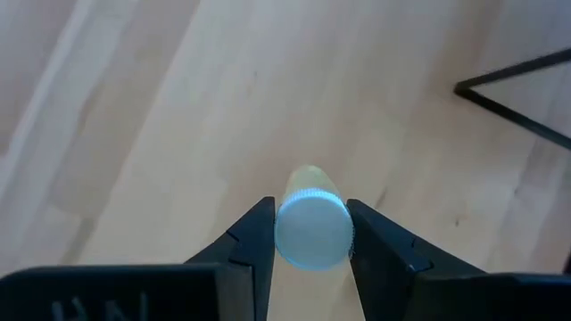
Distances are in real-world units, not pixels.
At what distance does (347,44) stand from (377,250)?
10.14 inches

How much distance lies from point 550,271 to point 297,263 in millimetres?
378

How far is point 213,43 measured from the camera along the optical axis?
10.71 inches

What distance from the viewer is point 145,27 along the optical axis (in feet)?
0.87

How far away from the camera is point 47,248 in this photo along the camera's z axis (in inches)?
10.09

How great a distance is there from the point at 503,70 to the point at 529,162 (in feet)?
0.46

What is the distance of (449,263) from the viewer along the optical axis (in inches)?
2.40

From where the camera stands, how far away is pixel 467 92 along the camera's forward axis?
302 mm

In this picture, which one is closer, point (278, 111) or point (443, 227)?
point (278, 111)

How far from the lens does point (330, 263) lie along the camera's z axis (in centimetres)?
9.4

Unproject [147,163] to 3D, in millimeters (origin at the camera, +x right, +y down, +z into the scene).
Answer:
(-130, 0, 266)

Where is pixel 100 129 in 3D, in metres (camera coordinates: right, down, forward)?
(-0.171, -0.031, 0.261)

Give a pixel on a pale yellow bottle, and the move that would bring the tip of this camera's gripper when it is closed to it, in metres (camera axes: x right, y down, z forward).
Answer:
(311,222), offset (-0.003, 0.000, -0.018)

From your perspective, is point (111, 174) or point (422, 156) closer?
point (111, 174)

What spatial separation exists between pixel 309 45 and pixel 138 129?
181mm

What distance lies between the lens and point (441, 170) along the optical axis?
30.1 cm

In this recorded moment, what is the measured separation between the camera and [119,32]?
262mm

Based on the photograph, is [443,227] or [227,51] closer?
[227,51]
